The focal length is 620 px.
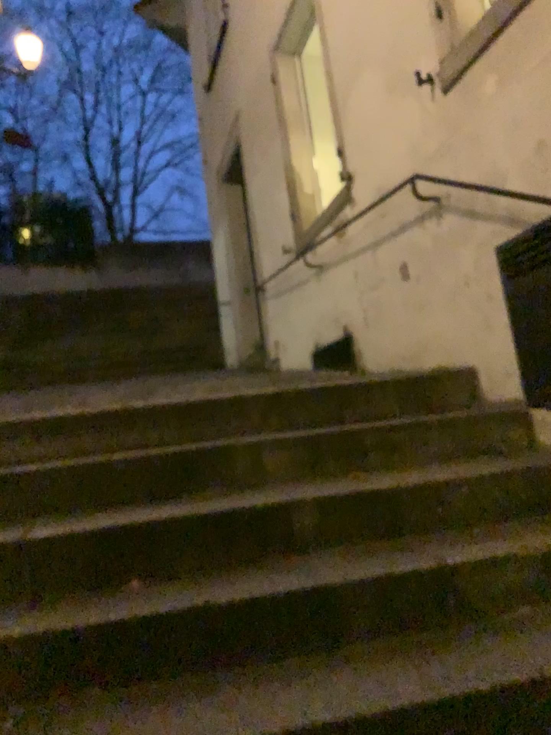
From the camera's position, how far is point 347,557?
1.68 metres

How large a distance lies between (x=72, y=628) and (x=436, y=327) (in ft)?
6.59

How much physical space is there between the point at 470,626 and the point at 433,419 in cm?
93

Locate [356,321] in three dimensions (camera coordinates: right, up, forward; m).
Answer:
(0.48, 0.23, 3.68)

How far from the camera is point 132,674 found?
53.6 inches

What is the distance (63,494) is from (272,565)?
0.72m

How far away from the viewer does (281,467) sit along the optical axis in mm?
2039

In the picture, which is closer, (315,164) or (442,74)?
(442,74)

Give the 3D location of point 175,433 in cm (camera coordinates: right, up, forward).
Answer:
(-36, -27, 225)

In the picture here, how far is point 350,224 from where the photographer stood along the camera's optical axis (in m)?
3.66

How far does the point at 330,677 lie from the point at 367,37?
302 centimetres

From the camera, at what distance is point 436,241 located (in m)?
2.74

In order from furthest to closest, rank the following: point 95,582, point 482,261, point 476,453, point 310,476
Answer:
point 482,261 → point 476,453 → point 310,476 → point 95,582

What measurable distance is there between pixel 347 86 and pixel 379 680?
10.2ft

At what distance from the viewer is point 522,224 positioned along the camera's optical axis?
7.05 feet

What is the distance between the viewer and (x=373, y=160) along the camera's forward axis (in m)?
3.27

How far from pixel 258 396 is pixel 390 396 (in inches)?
20.8

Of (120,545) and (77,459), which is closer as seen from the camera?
(120,545)

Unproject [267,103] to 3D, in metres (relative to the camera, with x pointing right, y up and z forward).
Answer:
(-0.06, 2.06, 4.98)

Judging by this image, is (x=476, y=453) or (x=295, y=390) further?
(x=295, y=390)

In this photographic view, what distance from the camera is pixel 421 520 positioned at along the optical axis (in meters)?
1.80

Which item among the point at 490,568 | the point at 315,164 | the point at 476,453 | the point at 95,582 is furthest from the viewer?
the point at 315,164

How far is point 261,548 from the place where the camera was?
1739 mm
